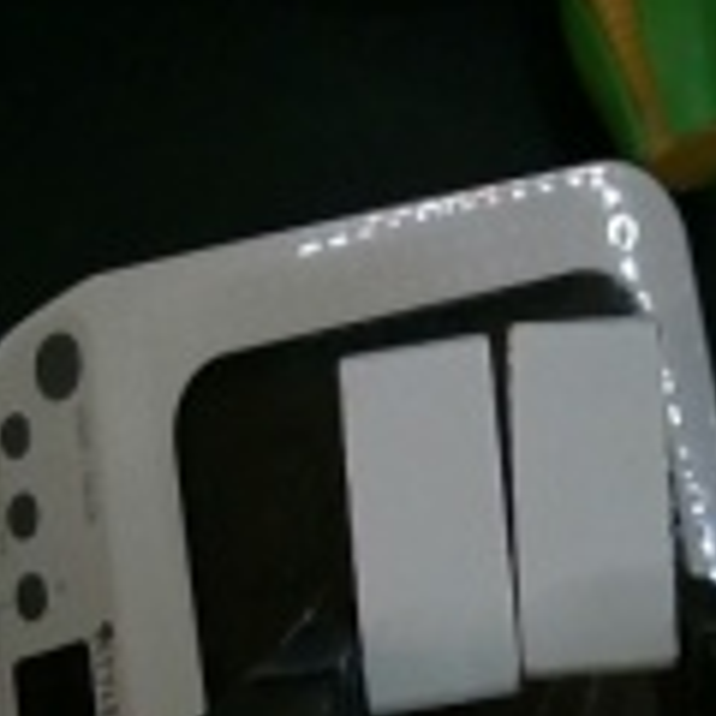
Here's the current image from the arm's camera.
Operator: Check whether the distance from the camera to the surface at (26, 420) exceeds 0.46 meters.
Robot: no
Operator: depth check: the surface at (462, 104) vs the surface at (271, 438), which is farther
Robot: surface at (462, 104)
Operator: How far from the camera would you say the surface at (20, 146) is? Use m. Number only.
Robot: 0.264
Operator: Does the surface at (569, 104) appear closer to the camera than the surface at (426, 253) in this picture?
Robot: no
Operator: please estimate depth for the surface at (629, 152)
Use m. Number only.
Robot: 0.237
